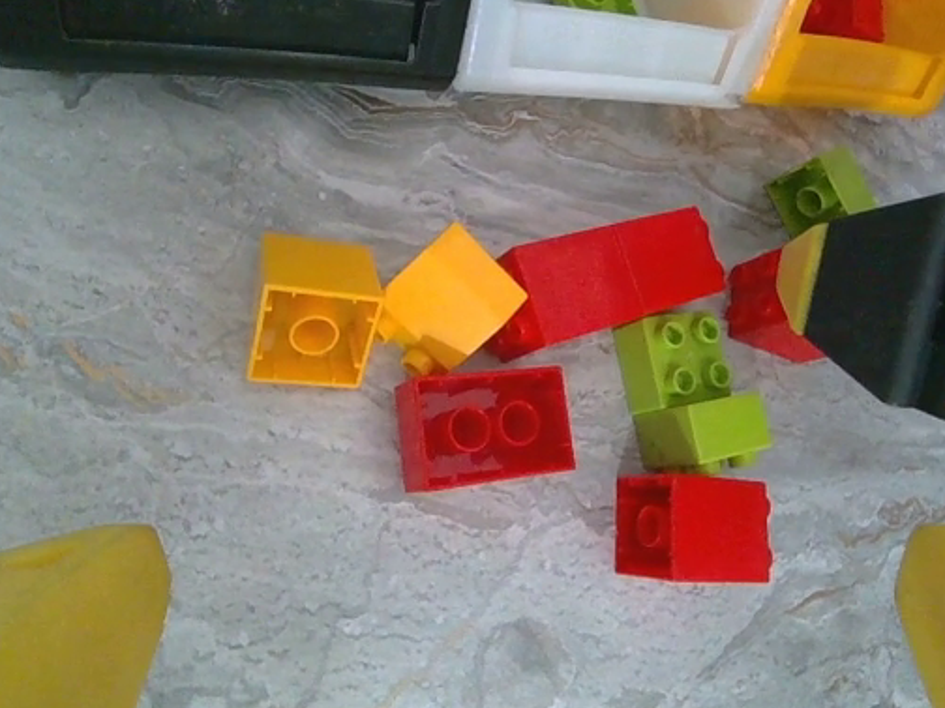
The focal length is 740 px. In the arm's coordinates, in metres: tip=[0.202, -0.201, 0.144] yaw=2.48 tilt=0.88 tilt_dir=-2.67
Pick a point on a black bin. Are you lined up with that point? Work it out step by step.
Black bin: at (212, 12)
Where the gripper would land if lowered vertically: (315, 553)
Offset right in the image ≈ -0.048 m
Offset up in the image ≈ 0.133 m
Image right, in the arm's axes = (cos(yaw), sin(yaw)) = (cos(2.48), sin(2.48)) = (-0.789, 0.614)
Image up, in the arm's axes = (-sin(yaw), cos(yaw)) = (-0.614, -0.789)
Move = offset right × image right + offset up × image up = -0.048 × (-0.789, 0.614) + 0.133 × (-0.614, -0.789) = (-0.044, -0.134) m
New position = tip + move = (0.202, -0.201) + (-0.044, -0.134) = (0.158, -0.335) m
Distance to move = √((-0.044)² + (-0.134)²) = 0.141 m
Lined up (within 0.02 m)? 0.141 ≥ 0.02, so no
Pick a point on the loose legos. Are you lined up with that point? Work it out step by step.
Loose legos: at (608, 281)
Where the gripper would land if lowered vertically: (315, 553)
Offset right in the image ≈ 0.077 m
Offset up in the image ≈ 0.082 m
Image right, in the arm's axes = (cos(yaw), sin(yaw)) = (cos(2.48), sin(2.48)) = (-0.789, 0.614)
Image up, in the arm's axes = (-sin(yaw), cos(yaw)) = (-0.614, -0.789)
Move = offset right × image right + offset up × image up = 0.077 × (-0.789, 0.614) + 0.082 × (-0.614, -0.789) = (-0.111, -0.017) m
New position = tip + move = (0.202, -0.201) + (-0.111, -0.017) = (0.091, -0.218) m
Distance to move = √((-0.111)² + (-0.017)²) = 0.112 m
Lined up (within 0.02 m)? 0.112 ≥ 0.02, so no
